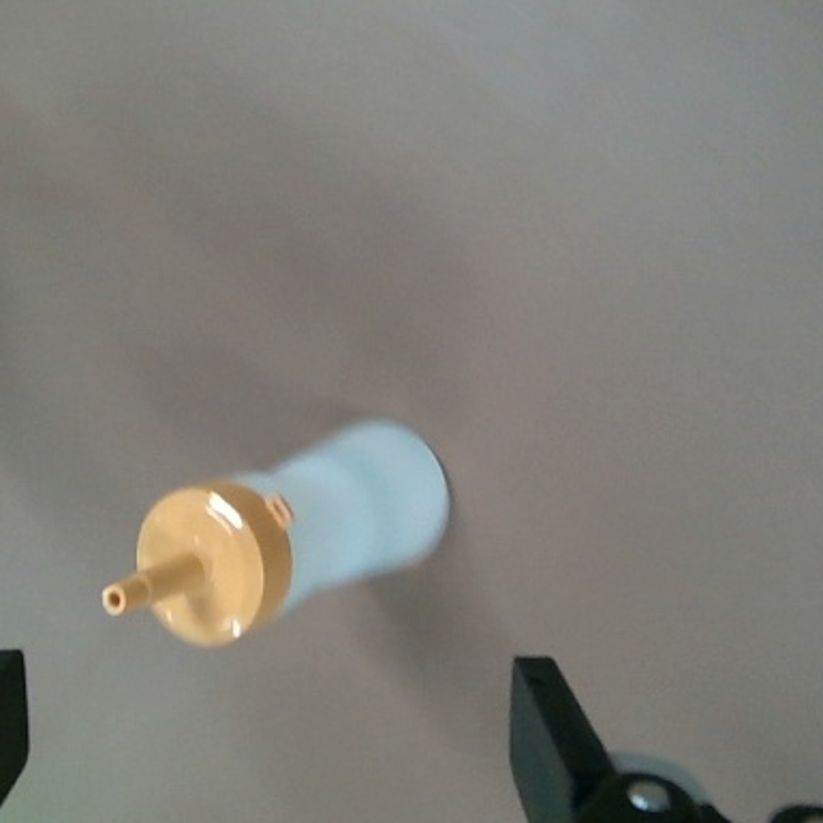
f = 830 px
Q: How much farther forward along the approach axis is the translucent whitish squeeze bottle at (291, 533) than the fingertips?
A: 11.4 cm
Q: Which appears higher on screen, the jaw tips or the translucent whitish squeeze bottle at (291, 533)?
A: the translucent whitish squeeze bottle at (291, 533)
